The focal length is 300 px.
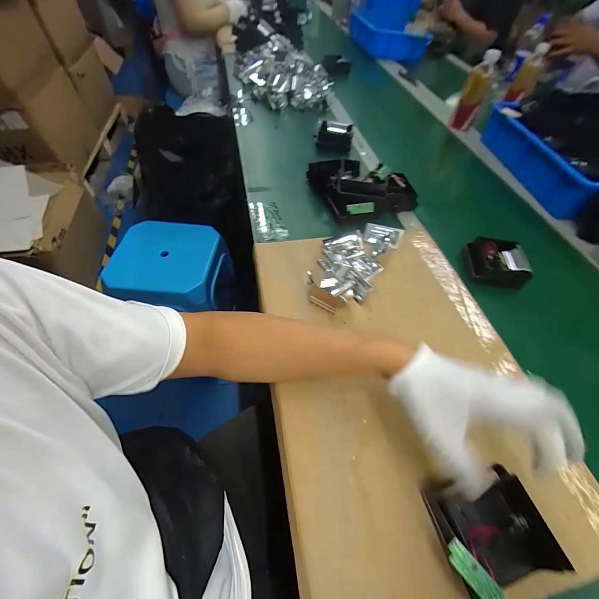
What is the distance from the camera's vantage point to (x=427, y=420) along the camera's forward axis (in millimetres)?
270

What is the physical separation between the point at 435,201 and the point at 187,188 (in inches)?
34.73

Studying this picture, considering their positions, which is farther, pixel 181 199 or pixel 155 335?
pixel 181 199

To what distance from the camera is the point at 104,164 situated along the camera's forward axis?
2.245m

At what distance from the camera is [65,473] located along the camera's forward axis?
20.4 cm

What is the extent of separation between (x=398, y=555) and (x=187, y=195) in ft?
3.734

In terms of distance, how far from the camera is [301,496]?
0.317 metres

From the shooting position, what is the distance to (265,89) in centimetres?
94.1

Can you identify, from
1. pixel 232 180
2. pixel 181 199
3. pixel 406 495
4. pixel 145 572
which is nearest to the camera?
pixel 145 572

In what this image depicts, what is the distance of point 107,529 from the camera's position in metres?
0.235

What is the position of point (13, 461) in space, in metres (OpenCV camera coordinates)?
(-0.164, 0.093, 0.174)

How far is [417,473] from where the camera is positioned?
0.318 meters

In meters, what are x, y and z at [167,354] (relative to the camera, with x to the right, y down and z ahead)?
(-0.136, 0.058, 0.312)

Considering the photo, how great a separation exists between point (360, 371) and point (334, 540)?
167 millimetres

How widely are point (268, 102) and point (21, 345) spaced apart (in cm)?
99.4

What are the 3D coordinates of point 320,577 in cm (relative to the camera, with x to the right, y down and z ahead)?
(2.0, 26.1, 27.2)

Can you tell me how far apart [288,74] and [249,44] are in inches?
16.96

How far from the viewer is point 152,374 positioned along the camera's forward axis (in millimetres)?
309

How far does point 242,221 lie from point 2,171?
126.8cm

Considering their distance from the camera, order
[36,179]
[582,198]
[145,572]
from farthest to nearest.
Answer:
[36,179] > [582,198] > [145,572]

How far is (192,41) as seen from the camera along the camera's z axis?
150.7 cm

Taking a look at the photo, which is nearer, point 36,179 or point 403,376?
point 403,376

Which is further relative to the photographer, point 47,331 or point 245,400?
point 245,400
